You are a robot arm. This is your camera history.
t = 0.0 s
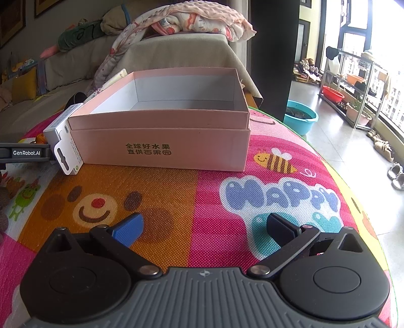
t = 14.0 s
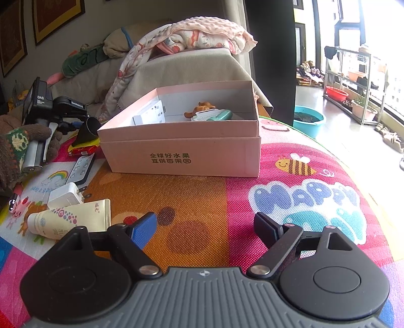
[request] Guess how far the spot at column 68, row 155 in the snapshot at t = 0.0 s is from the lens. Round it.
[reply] 0.18 metres
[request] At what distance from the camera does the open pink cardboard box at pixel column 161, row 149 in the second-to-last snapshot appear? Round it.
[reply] 0.18 metres
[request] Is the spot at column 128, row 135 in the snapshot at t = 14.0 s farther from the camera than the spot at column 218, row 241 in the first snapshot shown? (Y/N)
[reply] Y
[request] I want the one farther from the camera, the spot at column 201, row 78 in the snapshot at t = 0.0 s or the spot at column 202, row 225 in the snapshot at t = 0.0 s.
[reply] the spot at column 201, row 78 in the snapshot at t = 0.0 s
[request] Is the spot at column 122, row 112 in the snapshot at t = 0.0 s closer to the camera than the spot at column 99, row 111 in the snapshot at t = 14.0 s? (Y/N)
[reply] Y
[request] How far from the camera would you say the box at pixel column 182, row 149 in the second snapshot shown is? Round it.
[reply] 0.20 metres
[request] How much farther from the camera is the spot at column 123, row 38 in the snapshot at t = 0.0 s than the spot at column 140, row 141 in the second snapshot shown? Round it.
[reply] 0.23 metres
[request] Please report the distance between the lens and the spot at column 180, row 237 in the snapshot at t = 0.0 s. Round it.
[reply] 0.14 metres
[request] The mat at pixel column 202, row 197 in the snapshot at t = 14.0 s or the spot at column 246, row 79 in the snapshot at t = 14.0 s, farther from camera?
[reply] the spot at column 246, row 79 in the snapshot at t = 14.0 s
